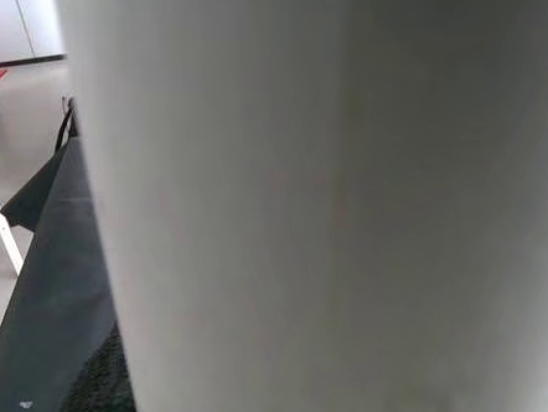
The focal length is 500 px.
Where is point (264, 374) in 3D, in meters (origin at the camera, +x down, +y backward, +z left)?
(0.017, -0.050, 0.001)

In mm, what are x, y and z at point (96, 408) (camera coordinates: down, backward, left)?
(25, -61, 22)

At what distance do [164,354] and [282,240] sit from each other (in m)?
0.020

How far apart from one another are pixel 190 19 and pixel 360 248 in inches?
0.92

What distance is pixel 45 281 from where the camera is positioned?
1.082 ft

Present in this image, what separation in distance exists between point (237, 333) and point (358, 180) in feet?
0.063

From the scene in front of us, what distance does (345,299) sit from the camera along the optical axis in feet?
0.150

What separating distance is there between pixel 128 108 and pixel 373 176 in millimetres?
22

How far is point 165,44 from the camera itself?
4.0cm

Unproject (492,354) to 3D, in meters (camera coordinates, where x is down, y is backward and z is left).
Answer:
(0.014, -0.049, -0.021)

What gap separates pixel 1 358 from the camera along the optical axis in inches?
11.02

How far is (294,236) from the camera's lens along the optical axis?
4.4cm

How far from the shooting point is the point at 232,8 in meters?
0.038

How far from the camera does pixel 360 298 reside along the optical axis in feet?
0.150

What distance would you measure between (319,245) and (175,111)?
1.7 cm

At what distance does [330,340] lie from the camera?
0.156 ft

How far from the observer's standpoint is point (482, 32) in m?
0.037

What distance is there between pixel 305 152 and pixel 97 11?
0.85 inches
